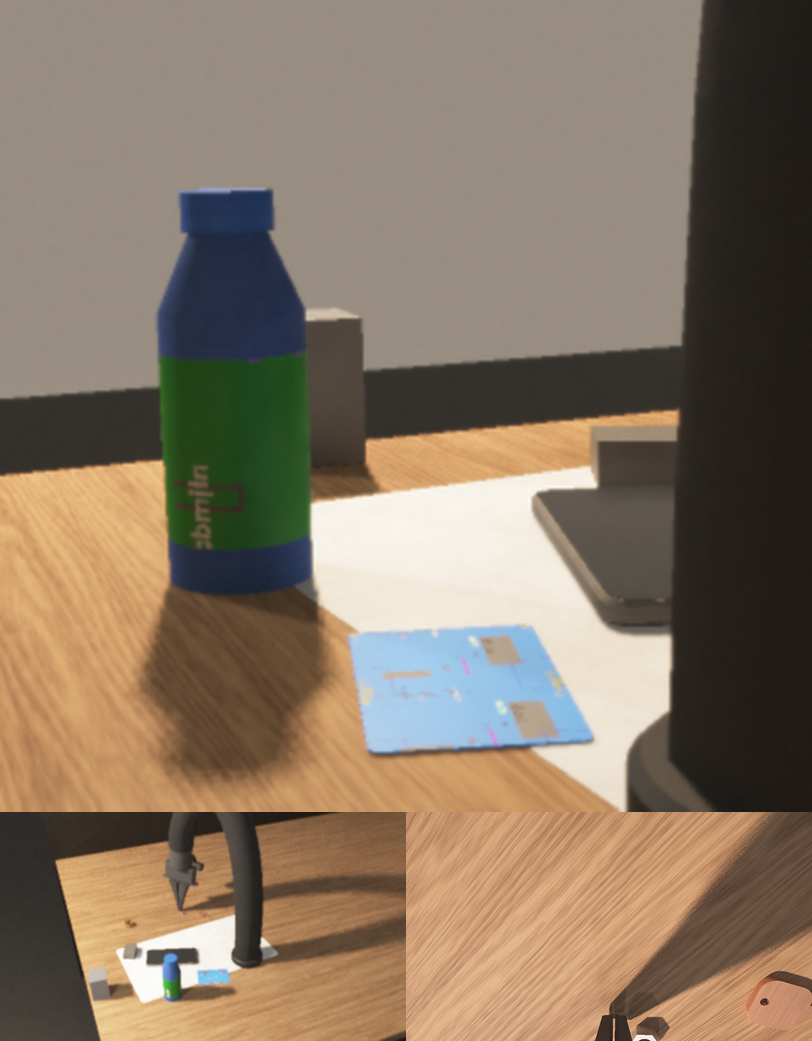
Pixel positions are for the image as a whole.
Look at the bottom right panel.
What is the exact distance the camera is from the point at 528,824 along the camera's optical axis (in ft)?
0.357

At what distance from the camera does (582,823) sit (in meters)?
0.107

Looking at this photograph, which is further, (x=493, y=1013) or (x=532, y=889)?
(x=493, y=1013)

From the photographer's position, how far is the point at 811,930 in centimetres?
11.3

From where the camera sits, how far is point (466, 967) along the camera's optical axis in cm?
13.4

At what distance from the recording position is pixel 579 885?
11.5 cm

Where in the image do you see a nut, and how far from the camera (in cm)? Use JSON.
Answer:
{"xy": [644, 1034], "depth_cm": 13.0}

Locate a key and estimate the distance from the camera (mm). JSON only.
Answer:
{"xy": [779, 1003], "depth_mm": 121}

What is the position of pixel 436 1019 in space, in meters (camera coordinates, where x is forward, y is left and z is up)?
(0.147, 0.094, -0.051)

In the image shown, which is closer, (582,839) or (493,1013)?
(582,839)

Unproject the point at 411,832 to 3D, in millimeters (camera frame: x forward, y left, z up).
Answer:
(114, 84, 40)

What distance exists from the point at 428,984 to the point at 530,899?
0.246 feet

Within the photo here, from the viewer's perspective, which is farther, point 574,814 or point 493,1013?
point 493,1013

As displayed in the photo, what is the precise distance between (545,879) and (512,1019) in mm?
78

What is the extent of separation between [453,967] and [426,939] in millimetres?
18

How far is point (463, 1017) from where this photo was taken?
145mm

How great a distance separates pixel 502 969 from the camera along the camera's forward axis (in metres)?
0.133

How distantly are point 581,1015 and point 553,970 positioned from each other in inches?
1.14

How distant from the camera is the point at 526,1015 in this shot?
0.141 m
